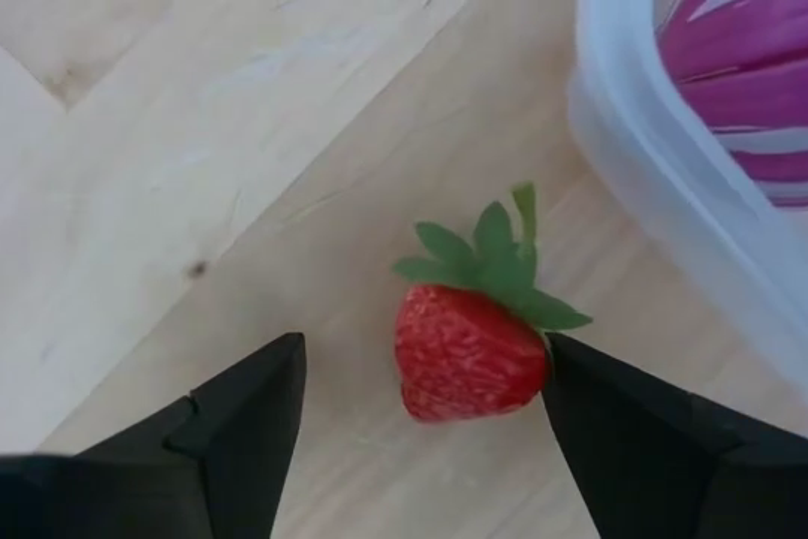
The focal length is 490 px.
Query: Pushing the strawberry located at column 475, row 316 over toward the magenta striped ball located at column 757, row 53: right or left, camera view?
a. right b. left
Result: a
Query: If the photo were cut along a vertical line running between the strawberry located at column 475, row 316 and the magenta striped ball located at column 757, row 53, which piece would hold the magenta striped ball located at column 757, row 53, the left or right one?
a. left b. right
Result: b
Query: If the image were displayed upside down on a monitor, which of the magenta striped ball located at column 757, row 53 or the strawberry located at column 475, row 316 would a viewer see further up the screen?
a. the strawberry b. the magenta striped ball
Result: a
